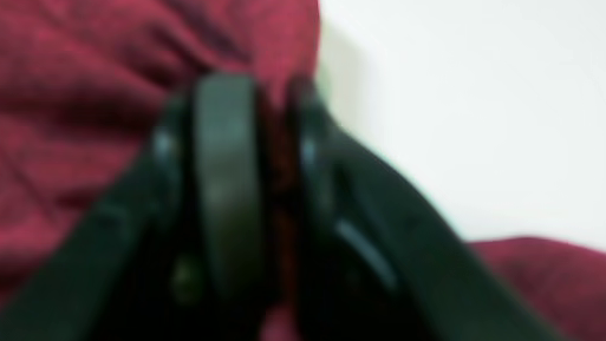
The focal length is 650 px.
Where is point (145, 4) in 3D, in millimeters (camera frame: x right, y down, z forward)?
(-32, -34, 131)

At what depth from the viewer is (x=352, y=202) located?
90 millimetres

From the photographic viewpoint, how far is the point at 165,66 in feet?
0.422

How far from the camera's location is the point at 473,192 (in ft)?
0.458

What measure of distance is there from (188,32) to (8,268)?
5.7cm

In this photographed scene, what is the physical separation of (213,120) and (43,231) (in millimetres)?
47

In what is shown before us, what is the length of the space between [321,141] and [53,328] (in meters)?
0.049

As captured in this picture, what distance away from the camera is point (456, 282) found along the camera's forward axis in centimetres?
7.4

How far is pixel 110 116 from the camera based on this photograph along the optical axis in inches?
5.01

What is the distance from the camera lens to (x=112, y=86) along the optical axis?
0.126 m

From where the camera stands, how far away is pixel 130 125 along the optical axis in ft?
0.418

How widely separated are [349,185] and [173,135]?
2.8 cm

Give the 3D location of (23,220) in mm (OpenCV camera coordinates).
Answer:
(-54, 10, 122)

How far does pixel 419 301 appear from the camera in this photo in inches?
2.80

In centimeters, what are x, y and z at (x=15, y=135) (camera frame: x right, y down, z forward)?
(-5.8, -0.7, 12.7)

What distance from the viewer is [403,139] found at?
0.143 metres
